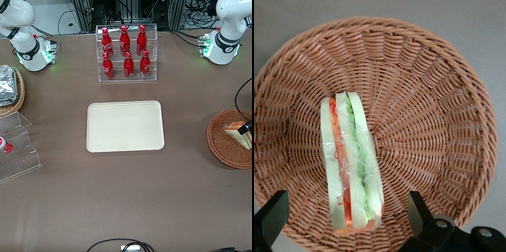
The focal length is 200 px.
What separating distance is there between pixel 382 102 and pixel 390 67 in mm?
45

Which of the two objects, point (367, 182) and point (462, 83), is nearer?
point (367, 182)

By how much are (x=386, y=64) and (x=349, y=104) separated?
7.1 centimetres

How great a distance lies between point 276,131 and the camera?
254 mm

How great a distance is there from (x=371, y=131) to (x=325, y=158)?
0.287 feet

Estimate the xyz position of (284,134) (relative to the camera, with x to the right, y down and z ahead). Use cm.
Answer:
(-12.9, 1.1, 26.4)

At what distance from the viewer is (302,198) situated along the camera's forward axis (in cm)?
27.4

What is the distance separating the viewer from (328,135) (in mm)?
209

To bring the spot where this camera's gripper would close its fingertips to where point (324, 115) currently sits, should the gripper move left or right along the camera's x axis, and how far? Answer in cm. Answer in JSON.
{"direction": "left", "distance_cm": 3.8}

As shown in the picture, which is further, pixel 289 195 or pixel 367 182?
pixel 289 195

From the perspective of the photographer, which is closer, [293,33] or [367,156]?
[367,156]

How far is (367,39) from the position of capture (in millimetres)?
223

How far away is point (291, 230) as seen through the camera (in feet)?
0.801

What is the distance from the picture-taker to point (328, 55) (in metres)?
0.236

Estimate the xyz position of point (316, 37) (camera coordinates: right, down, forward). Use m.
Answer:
(-0.066, -0.093, 0.209)

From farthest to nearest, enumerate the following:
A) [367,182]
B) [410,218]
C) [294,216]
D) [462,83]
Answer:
1. [294,216]
2. [462,83]
3. [367,182]
4. [410,218]

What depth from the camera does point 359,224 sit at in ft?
0.552

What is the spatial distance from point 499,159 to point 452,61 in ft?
0.549

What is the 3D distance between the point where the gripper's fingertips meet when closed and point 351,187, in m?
0.016

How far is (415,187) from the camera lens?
0.919 feet

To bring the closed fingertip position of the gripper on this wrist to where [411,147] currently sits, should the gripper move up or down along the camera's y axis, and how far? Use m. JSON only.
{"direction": "up", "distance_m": 0.026}

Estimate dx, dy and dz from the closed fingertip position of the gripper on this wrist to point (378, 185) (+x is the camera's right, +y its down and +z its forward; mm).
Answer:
(22, -1, 23)

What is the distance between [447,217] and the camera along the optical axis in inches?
4.47

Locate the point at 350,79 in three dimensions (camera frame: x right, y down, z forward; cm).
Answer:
(-3.8, -6.0, 25.8)

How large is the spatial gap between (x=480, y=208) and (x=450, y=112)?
0.158 m

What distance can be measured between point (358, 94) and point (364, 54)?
0.158 feet

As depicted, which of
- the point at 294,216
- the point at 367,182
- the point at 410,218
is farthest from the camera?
the point at 294,216
